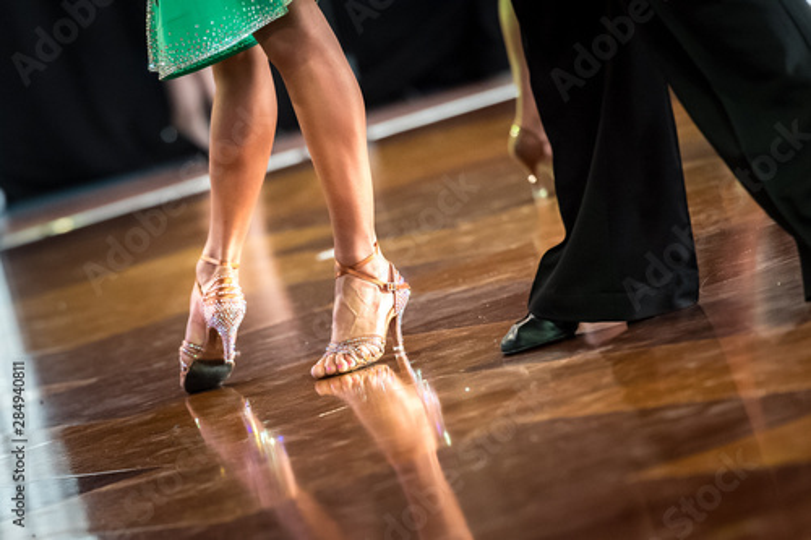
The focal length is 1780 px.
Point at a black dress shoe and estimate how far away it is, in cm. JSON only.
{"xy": [536, 334], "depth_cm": 249.6}
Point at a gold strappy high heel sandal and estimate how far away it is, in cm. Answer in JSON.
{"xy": [218, 331], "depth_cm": 278.8}
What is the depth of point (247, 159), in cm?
275.4
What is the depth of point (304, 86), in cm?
259.5
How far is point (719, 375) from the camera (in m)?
2.17
